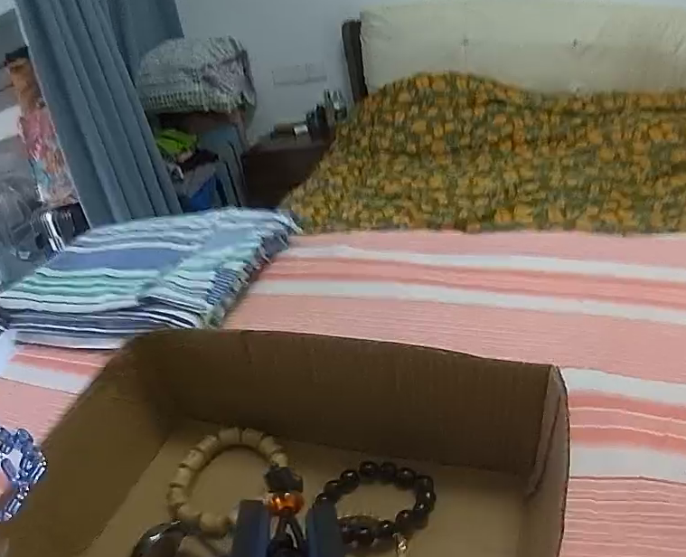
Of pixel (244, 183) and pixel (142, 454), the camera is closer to pixel (142, 454).
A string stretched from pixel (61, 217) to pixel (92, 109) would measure 0.4 meters.
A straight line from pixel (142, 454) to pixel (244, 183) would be 2.2 meters long.
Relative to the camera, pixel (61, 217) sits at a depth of 1.8 meters.
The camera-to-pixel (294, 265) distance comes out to 0.6 meters.
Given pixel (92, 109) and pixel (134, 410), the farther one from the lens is pixel (92, 109).
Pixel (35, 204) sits 2.1 meters from the camera.
